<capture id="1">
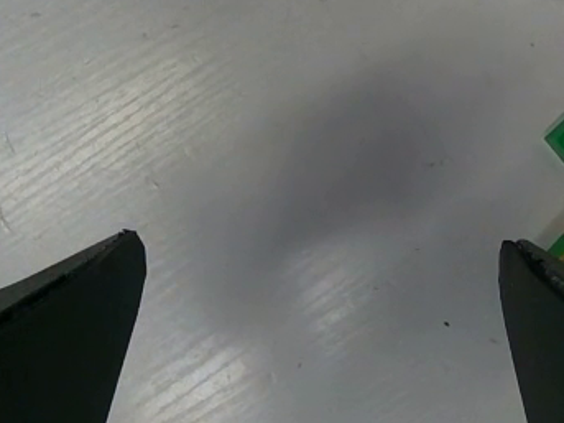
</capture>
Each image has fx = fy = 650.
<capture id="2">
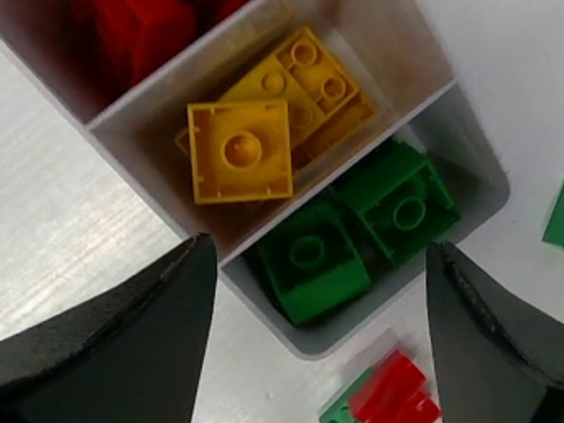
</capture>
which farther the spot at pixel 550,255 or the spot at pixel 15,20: the spot at pixel 550,255
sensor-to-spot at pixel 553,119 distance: 11.1 in
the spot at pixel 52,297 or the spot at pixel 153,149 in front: the spot at pixel 153,149
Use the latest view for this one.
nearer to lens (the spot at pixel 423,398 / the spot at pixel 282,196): the spot at pixel 282,196
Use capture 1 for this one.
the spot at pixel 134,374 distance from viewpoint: 10.1 in
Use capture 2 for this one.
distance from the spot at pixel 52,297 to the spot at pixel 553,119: 9.2 in
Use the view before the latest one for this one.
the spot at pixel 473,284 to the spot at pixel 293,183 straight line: 3.3 in
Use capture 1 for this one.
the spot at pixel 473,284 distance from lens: 10.1 in
